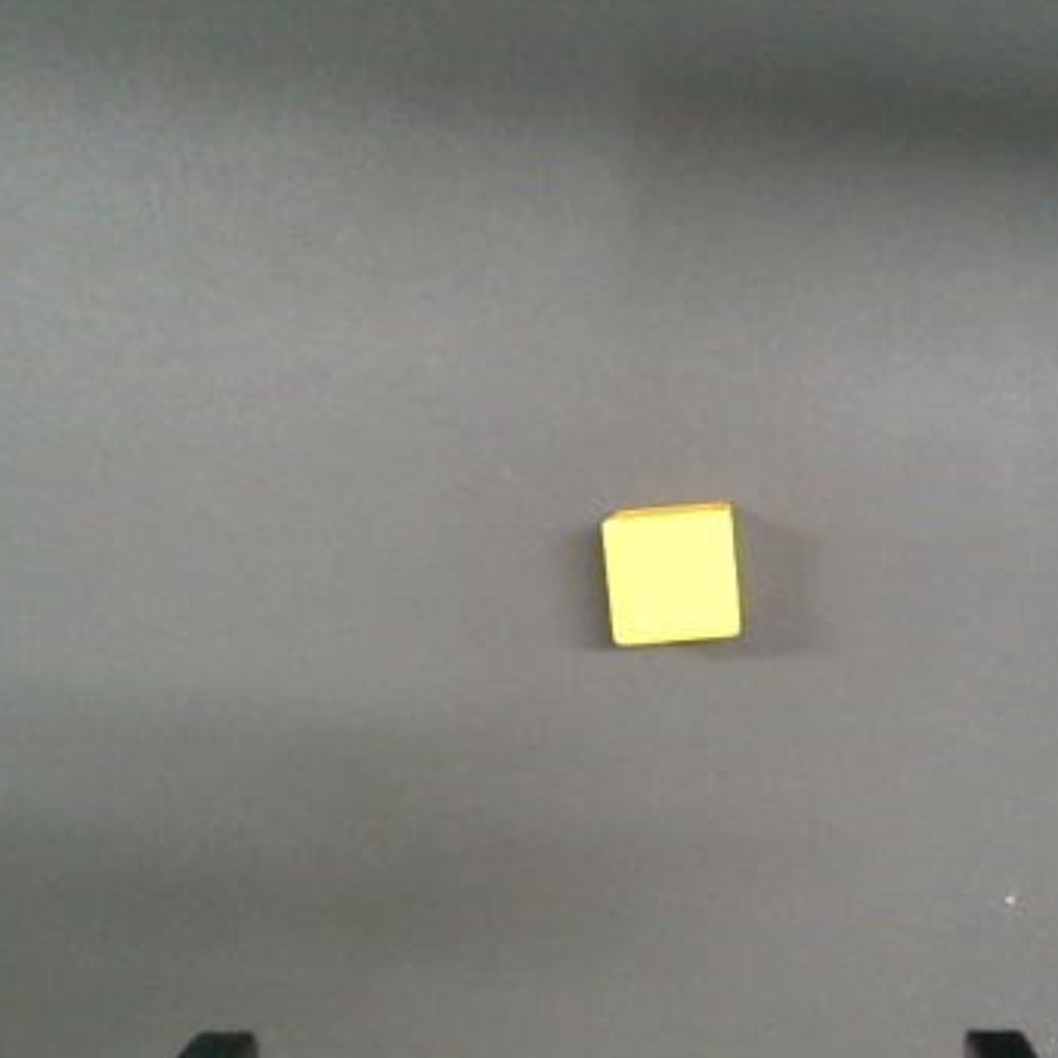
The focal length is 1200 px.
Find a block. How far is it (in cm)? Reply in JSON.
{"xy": [669, 555], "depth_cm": 46.4}
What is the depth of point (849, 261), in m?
0.491
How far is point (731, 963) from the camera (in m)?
0.544
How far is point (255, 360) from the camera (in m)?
0.509
